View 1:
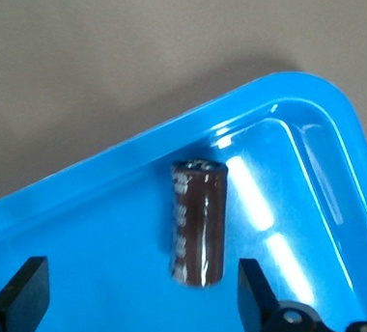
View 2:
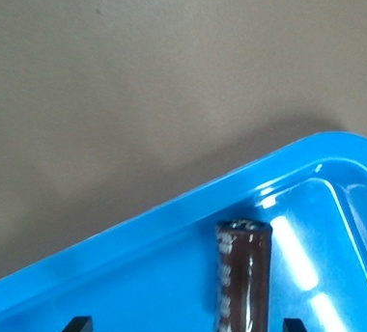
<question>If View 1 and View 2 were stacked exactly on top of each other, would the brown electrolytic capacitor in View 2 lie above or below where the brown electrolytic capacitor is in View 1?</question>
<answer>below</answer>
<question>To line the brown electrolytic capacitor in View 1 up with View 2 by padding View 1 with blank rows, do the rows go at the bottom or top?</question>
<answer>top</answer>
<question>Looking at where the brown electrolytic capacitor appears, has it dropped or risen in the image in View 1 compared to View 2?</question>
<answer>risen</answer>
